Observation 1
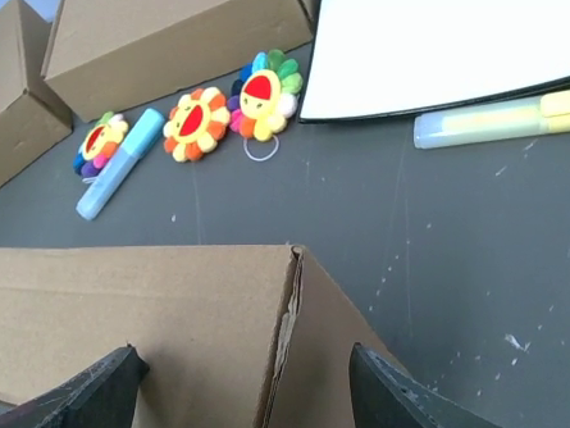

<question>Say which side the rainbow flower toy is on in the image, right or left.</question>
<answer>left</answer>
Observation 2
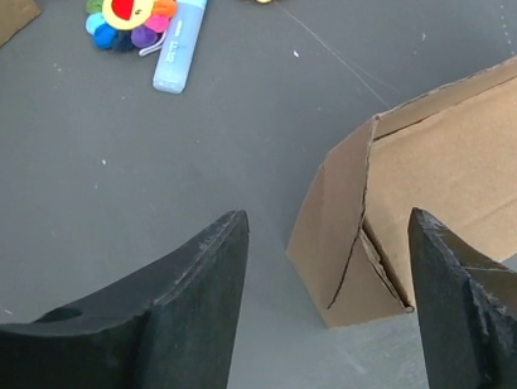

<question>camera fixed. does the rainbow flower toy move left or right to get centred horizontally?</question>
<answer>right</answer>
